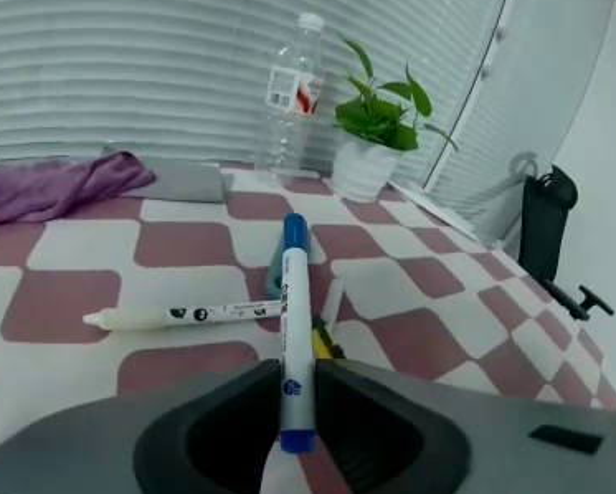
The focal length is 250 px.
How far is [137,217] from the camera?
0.219 meters

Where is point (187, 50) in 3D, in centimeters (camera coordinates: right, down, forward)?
(-16.6, -27.7, 27.0)

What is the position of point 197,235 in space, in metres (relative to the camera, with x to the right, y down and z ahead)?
(-0.106, -0.011, 0.226)

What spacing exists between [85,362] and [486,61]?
32.79 inches

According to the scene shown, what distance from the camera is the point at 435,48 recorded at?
0.413 metres

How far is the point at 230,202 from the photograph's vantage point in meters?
0.289

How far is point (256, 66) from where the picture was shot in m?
0.327

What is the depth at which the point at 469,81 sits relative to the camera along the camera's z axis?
490mm

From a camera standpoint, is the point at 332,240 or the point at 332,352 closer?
the point at 332,352

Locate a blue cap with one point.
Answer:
[294, 232]

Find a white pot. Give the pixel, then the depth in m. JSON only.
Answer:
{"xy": [370, 141], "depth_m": 0.320}

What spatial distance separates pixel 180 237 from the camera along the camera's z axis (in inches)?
8.52

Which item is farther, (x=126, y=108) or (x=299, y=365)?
(x=126, y=108)

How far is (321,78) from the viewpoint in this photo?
0.937 ft

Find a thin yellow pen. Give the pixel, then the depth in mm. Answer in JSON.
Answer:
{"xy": [321, 346], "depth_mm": 149}

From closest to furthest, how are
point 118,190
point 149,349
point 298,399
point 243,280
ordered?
1. point 298,399
2. point 149,349
3. point 243,280
4. point 118,190

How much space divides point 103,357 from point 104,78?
1.182 ft

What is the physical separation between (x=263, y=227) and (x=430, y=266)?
0.700ft

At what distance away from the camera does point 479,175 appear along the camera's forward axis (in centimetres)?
78.6

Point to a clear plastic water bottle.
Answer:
[289, 103]

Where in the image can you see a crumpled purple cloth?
(37, 192)

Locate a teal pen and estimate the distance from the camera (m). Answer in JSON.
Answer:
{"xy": [273, 280], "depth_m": 0.189}
